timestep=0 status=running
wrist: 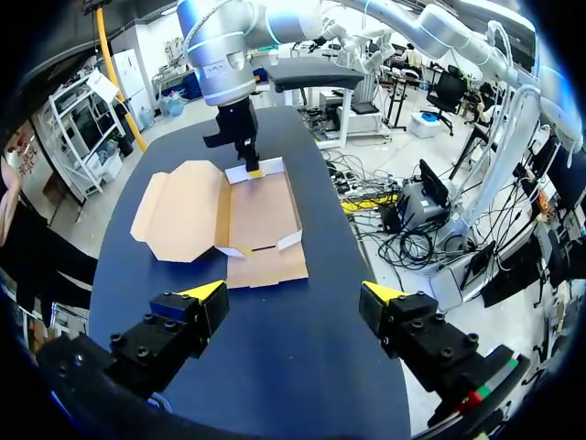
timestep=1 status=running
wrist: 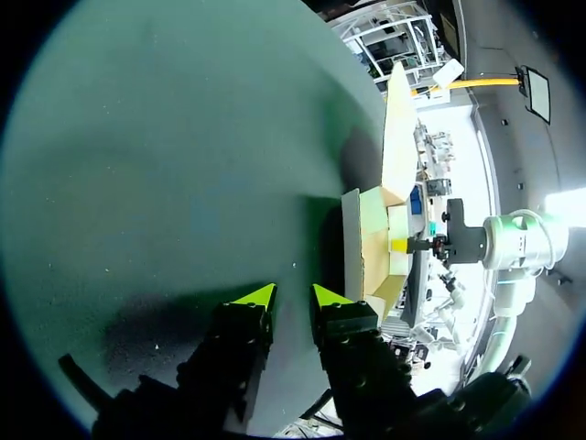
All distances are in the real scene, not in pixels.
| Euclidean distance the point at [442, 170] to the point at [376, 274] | 490.9 centimeters |
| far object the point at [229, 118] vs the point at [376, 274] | The point at [376, 274] |
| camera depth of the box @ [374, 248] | 26.0 centimeters |
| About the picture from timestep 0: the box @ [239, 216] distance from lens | 38.3 centimeters |
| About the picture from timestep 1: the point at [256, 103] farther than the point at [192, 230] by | 3.6 centimeters |
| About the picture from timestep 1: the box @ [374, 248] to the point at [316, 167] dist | 16.0 centimeters |
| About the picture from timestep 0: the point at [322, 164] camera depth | 46.9 centimeters |
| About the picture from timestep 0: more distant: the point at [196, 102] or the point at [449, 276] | The point at [196, 102] |
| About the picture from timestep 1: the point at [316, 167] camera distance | 16.7 centimeters |
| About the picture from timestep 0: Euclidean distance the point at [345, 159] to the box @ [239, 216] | 149.8 centimeters |
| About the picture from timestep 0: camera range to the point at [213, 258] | 33.0 centimeters |
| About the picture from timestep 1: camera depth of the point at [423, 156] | 368.4 centimeters |
